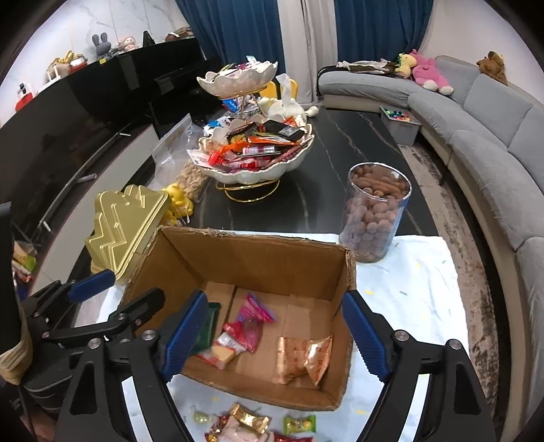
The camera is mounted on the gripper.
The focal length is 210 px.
Between the point at column 146, row 204 and the orange-gold packet at column 302, row 356, the nearer to the camera turns out to be the orange-gold packet at column 302, row 356.
The photo places the point at column 420, row 218 at a depth of 38.6 cm.
Out of the gold tin at column 125, row 224 and the point at column 171, row 190, closest to the camera is the gold tin at column 125, row 224.
The point at column 305, row 105 sits 196.4 cm from the camera.
The open cardboard box at column 258, row 251 sits 23.0 cm from the camera.
The straight-line distance between the gold tin at column 125, row 224 and the open cardboard box at column 258, row 251 is 24.9 cm.
The depth of the point at column 192, row 286 is 32.0 cm.
A string stretched from the orange-gold packet at column 302, row 356 to the point at column 304, row 368 would measure 1.6 cm.
